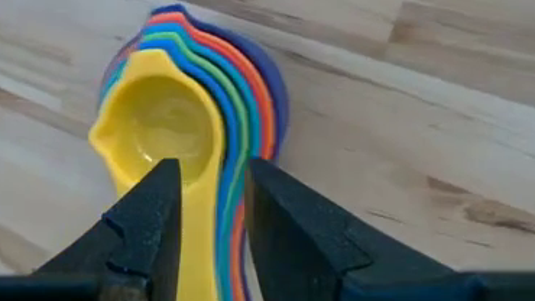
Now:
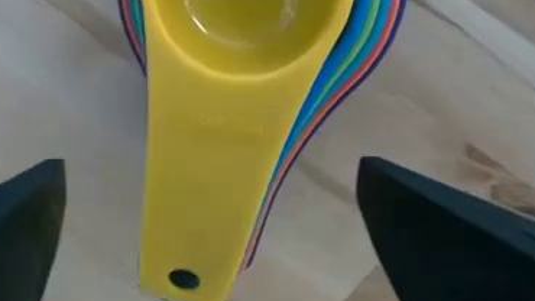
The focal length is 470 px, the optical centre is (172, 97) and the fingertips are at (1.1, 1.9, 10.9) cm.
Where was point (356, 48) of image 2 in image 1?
[241, 157]
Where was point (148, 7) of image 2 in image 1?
[109, 163]
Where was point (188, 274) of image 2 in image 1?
out of view
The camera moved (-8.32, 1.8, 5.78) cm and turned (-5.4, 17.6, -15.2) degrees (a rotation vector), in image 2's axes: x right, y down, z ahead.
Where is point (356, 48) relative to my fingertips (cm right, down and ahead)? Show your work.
Match in image 1: (241, 157)
Lens distortion: small
Corrected for the turn = (241, 157) rotated by (5.4, -17.6, 15.2) degrees = (85, 110)
Parallax in x = 85 − 356 = -271 px
Pixels from centre = 85 − 172 = -87 px
Depth = (focal length × move right − pixels from centre × move ahead) ÷ parallax = (470 × (-8.32) − (-87) × 5.78) ÷ (-271) = (-3910.4 − (-502.86)) ÷ (-271) = -3407.54 ÷ (-271) = 12.6 cm
Right of the camera = (x − centre x) × depth ÷ focal length = (356 − 172) × 12.6 ÷ 470 = 4.9 cm
Down from the camera = (y − centre y) × depth ÷ focal length = (48 − 97) × 12.6 ÷ 470 = -1.3 cm
From the fingertips = (right, down, depth) − fingertips = (4.9, -1.3, 12.6) − (1.1, 1.9, 10.9) = (3.8, -3.2, 1.7) cm
Between the fingers? no
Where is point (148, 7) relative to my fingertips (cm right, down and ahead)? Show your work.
Match in image 1: (109, 163)
Lens distortion: small
Corrected for the turn = (109, 163) rotated by (5.4, -17.6, 15.2) degrees = (-58, 82)
Parallax in x = -58 − 148 = -206 px
Pixels from centre = -58 − 172 = -230 px
Depth = (focal length × move right − pixels from centre × move ahead) ÷ parallax = (470 × (-8.32) − (-230) × 5.78) ÷ (-206) = (-3910.4 − (-1329.4)) ÷ (-206) = -2581 ÷ (-206) = 12.5 cm
Right of the camera = (x − centre x) × depth ÷ focal length = (148 − 172) × 12.5 ÷ 470 = -0.6 cm
Down from the camera = (y − centre y) × depth ÷ focal length = (7 − 97) × 12.5 ÷ 470 = -2.4 cm
From the fingertips = (right, down, depth) − fingertips = (-0.6, -2.4, 12.5) − (1.1, 1.9, 10.9) = (-1.7, -4.3, 1.6) cm
Between the fingers? no
